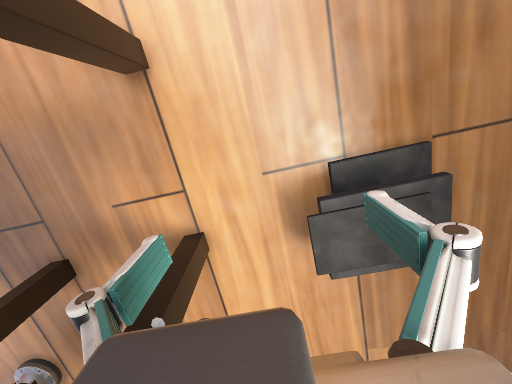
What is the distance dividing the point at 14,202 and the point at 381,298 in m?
0.72

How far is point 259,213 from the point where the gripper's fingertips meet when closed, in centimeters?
25.6

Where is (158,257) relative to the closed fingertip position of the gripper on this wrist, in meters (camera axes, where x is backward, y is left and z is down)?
(0.010, 0.071, 0.018)

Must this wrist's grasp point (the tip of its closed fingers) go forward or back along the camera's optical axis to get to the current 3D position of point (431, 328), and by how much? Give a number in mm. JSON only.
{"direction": "back", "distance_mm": 105}

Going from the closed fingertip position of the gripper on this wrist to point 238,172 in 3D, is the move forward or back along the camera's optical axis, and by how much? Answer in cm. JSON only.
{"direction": "forward", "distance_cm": 23.3}

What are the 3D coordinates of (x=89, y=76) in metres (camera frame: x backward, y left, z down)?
(-0.361, 0.255, -0.177)

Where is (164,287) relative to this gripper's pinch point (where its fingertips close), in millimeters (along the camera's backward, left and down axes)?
(-133, 122, 96)

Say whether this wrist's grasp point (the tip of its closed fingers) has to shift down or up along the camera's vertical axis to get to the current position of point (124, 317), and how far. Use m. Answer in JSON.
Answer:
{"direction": "down", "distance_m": 0.039}

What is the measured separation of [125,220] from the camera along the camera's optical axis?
0.44m

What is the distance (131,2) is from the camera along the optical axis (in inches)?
12.99

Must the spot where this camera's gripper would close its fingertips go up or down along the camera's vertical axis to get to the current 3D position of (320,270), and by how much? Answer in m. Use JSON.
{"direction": "down", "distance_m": 0.086}

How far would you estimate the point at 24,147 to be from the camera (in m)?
0.40

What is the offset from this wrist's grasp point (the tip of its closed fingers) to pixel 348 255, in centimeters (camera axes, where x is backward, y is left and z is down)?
(-16.0, -12.5, 6.3)

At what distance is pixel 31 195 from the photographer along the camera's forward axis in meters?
0.42

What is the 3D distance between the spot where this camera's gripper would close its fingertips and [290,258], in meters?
0.31

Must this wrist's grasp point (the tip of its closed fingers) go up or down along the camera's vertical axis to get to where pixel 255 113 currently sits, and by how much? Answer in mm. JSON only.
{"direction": "up", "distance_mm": 151}

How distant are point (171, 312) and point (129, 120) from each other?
0.971 feet

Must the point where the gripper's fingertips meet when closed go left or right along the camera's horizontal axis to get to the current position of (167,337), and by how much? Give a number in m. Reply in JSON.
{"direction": "left", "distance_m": 0.017}

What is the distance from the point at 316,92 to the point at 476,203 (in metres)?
0.34

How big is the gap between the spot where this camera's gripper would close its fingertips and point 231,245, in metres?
0.29
